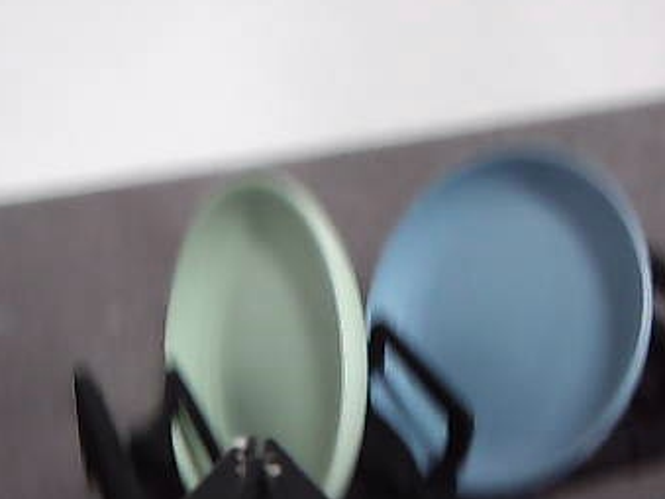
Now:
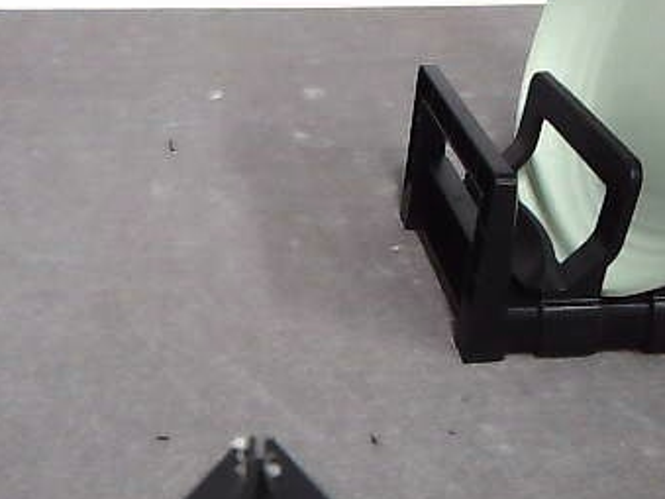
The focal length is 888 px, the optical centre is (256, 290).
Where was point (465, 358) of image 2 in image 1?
out of view
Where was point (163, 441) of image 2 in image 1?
out of view
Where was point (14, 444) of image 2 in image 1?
out of view
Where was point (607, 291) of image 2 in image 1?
out of view
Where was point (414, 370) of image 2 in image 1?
out of view
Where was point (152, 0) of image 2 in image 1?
out of view
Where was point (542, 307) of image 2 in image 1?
out of view
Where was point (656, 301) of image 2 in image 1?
out of view
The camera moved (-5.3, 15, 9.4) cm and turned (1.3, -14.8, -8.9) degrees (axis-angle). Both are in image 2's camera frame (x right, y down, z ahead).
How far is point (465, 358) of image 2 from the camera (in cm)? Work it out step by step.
Match in image 1: out of view, so can't triangulate
Depth ≈ 34.1 cm
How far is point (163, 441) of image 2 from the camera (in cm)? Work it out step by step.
Match in image 1: out of view, so can't triangulate
Depth ≈ 30.0 cm
